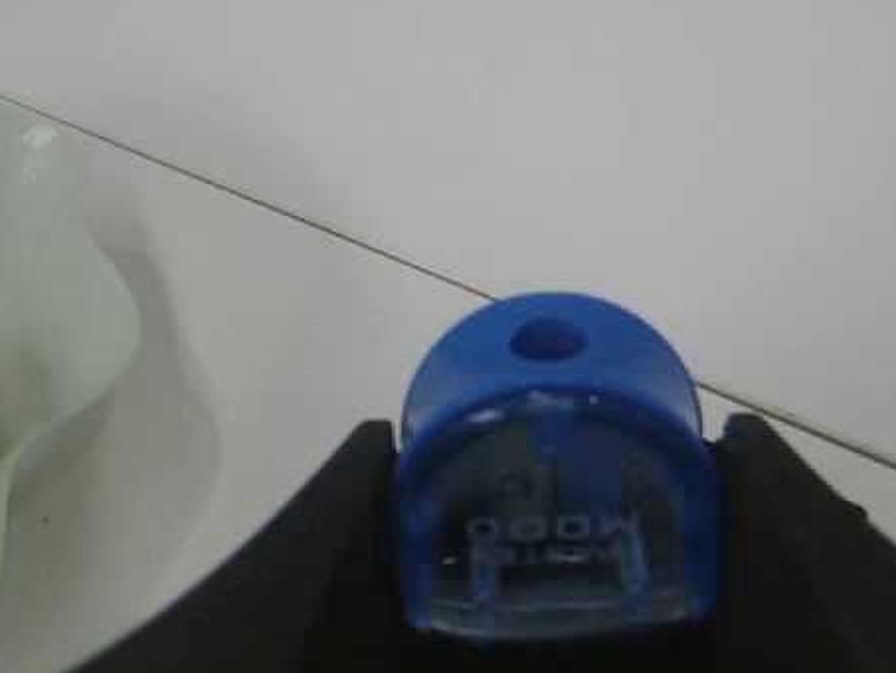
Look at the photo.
How far off is the blue pencil sharpener at (554, 491) from the hand's fingertips? [m]
0.017 metres away.
